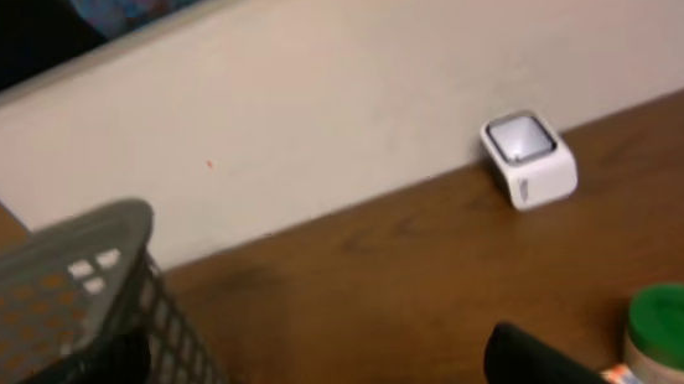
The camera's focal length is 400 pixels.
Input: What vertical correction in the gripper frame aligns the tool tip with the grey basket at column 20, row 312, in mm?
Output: In the gripper frame, the vertical correction needed to align with the grey basket at column 20, row 312 is 205 mm down.
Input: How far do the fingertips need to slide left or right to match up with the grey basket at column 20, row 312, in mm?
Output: The side offset from the fingertips to the grey basket at column 20, row 312 works out to 295 mm left.
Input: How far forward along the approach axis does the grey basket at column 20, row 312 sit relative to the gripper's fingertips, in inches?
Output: Along where the gripper points, the separation between its tips and the grey basket at column 20, row 312 is 9.4 in.
